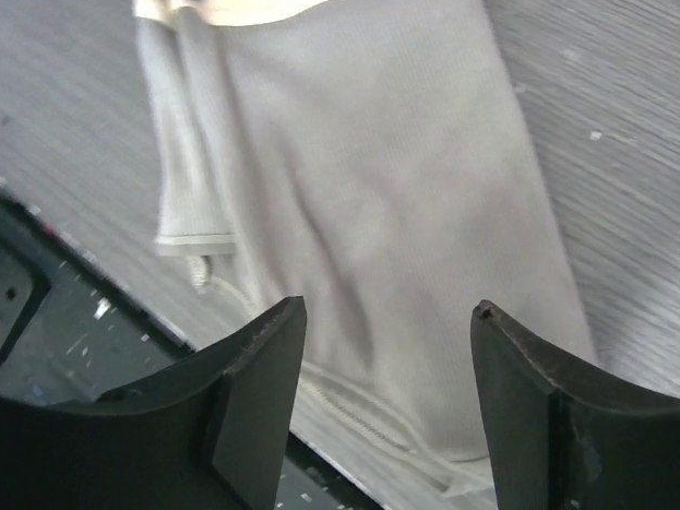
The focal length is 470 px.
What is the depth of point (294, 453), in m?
0.21
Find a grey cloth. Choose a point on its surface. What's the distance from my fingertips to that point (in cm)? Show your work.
Where the fingertips would meet: pixel (384, 311), depth ≈ 14.9 cm
Grey cloth: pixel (349, 161), depth ≈ 20.5 cm
Forward = object depth − fingertip depth = 20.5 − 14.9 = 5.6 cm
Right of the fingertips ≈ -1.6 cm
Down from the fingertips ≈ -5.8 cm
Distance = √(forward² + right² + down²) = √(5.6² + (-1.6)² + (-5.8)²) = 8.2 cm
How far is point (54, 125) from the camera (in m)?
0.25
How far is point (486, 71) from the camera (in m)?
0.19
